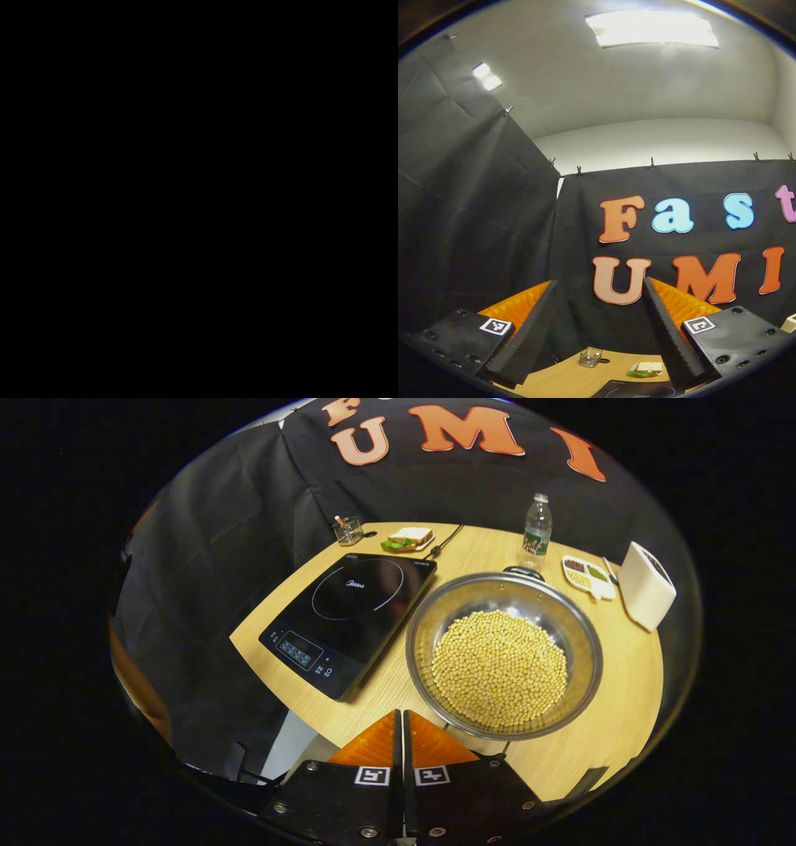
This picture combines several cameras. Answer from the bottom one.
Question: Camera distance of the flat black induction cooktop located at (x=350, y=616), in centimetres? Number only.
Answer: 32.0

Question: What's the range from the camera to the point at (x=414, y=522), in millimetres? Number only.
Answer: 711

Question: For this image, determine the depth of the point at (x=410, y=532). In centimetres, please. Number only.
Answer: 54.2

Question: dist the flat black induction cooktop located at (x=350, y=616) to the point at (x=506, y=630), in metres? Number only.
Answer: 0.253

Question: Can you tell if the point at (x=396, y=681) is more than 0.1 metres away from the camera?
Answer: yes

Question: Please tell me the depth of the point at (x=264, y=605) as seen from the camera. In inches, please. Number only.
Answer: 19.5

